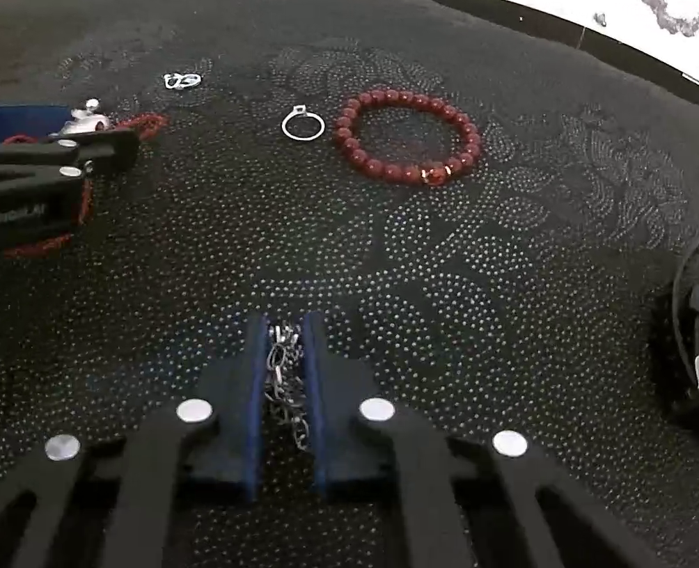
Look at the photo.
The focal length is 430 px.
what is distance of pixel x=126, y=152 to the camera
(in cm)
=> 14.7 cm.
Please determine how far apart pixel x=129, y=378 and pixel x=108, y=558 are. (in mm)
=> 85 mm.
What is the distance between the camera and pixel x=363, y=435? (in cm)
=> 7.8 cm.
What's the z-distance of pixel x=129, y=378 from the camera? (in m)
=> 0.118 m.
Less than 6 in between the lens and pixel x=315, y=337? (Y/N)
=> Y.
